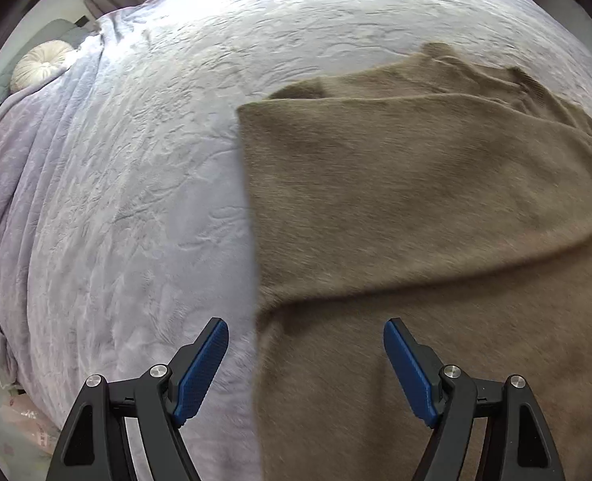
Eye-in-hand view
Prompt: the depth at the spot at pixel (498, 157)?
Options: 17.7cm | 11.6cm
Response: 11.6cm

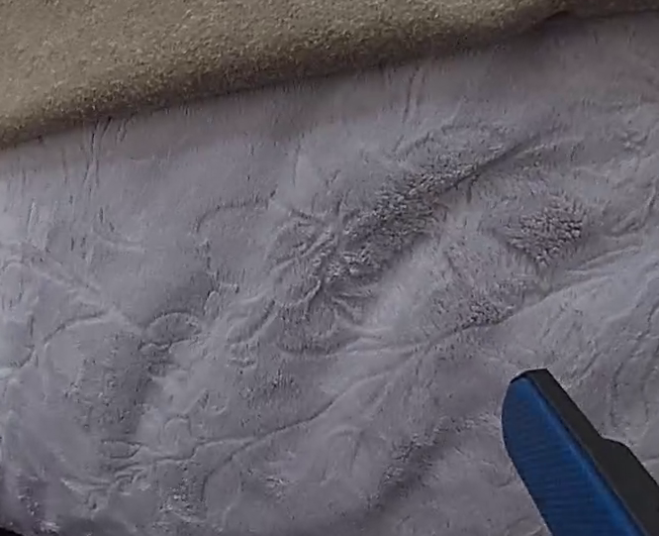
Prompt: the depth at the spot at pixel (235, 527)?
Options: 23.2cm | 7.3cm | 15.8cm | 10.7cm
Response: 23.2cm

